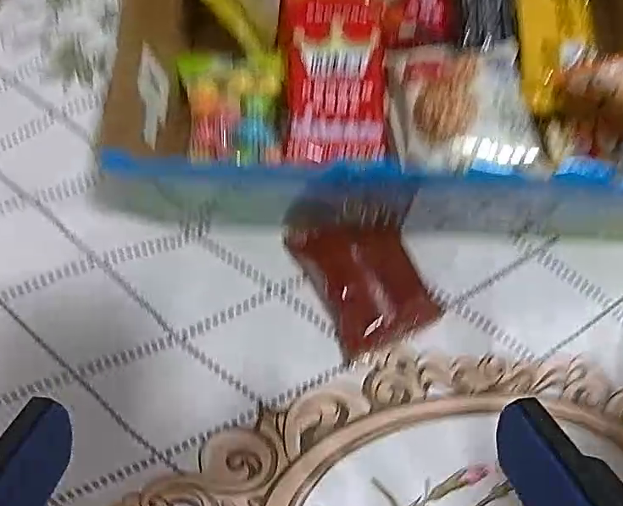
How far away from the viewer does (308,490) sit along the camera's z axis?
250 millimetres

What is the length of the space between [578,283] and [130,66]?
297 millimetres

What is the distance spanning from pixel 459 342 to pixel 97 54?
30.0cm

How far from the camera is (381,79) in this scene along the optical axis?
284mm

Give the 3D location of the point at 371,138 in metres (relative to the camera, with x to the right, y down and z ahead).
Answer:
(0.033, -0.063, 0.281)

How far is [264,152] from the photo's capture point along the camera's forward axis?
0.936ft

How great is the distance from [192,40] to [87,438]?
0.254 metres

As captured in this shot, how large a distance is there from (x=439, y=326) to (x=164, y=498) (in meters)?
0.178

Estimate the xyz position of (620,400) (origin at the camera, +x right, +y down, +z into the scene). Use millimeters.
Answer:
(198, 94, 282)

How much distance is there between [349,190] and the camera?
9.32 inches

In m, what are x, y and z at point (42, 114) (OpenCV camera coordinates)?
(-0.177, -0.092, 0.304)

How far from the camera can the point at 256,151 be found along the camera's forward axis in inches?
11.23

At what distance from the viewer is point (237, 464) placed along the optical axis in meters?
0.253

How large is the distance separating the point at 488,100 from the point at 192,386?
22.0cm

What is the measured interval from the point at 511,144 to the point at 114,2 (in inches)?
11.22

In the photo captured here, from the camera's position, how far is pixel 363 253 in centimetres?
29.5

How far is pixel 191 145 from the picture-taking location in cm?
28.7

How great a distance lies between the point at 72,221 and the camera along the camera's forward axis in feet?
0.938
